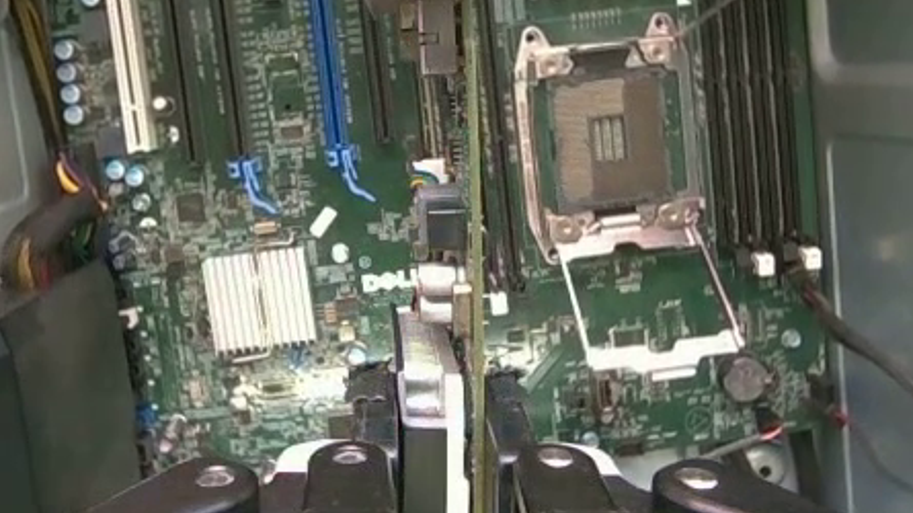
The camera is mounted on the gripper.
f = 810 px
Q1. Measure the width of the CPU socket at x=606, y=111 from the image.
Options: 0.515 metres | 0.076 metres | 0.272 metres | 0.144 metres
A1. 0.076 metres

